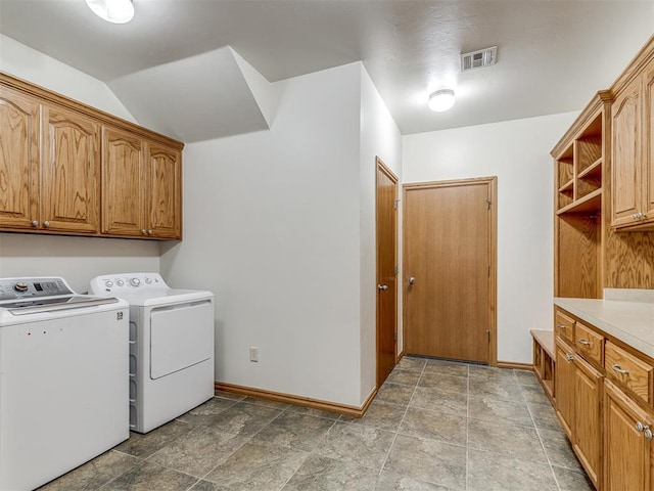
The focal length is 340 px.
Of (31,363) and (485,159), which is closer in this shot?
(31,363)

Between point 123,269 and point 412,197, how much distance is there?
308cm

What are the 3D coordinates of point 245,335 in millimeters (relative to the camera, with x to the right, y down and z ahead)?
(-703, 774, 2902)

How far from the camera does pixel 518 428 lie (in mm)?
2305

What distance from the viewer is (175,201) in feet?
10.3

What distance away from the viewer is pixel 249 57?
2441 millimetres

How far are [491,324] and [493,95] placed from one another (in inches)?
89.5

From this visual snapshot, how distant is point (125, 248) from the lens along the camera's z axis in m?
3.05

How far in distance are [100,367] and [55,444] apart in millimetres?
413

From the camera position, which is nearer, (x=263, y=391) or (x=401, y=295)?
(x=263, y=391)

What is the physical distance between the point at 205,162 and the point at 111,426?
2.16m

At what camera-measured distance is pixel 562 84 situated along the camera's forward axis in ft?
9.23

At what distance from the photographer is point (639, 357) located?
1.24m

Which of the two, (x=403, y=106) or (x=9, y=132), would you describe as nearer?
(x=9, y=132)

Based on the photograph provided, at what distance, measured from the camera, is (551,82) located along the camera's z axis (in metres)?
2.78

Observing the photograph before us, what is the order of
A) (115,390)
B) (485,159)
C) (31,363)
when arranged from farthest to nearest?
(485,159) > (115,390) > (31,363)

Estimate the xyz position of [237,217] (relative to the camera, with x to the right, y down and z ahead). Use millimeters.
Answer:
(-785, -247, 2945)

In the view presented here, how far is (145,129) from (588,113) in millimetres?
3433

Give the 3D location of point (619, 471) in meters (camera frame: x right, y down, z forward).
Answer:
(1.18, 0.91, 1.35)

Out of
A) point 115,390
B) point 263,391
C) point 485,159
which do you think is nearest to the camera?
point 115,390

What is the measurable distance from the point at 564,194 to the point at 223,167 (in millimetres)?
3173

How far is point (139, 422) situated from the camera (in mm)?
2266

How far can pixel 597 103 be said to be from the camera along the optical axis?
2244 mm
